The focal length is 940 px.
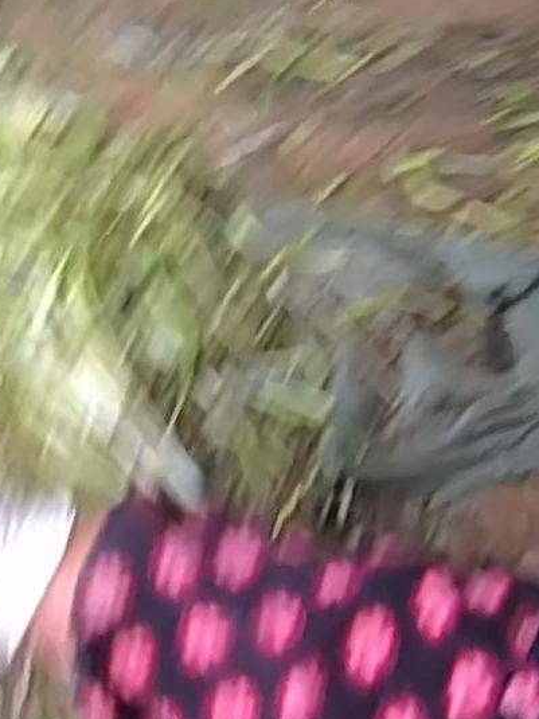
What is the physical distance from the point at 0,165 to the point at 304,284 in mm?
375

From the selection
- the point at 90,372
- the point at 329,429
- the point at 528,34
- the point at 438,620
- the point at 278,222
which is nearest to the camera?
the point at 438,620

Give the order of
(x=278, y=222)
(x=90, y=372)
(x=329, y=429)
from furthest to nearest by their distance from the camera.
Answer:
(x=278, y=222), (x=329, y=429), (x=90, y=372)

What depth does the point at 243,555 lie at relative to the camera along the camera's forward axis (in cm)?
34.0

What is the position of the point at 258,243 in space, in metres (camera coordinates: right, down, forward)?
(-0.012, -0.132, 1.057)

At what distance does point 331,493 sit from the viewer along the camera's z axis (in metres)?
0.889

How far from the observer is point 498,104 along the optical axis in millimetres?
1288

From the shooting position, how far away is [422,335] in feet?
3.292

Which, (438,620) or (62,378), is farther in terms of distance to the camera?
(62,378)

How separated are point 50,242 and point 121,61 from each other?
17.18 inches

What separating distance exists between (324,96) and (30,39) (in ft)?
1.351

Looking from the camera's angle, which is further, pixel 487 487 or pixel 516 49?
pixel 516 49

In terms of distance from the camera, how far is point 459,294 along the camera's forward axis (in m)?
1.056

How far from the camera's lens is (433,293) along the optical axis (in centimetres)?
107.4

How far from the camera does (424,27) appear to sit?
1.267 metres

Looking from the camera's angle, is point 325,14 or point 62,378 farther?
point 325,14

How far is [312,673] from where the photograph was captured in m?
0.314

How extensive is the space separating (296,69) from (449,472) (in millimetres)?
603

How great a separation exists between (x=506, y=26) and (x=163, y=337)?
0.747 meters

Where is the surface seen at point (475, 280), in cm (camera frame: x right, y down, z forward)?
(23.1, -9.1, 106.6)

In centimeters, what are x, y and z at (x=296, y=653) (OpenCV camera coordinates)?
(0.8, 9.3, 31.3)

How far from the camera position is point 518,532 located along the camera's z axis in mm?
912

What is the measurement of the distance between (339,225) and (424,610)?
768 mm
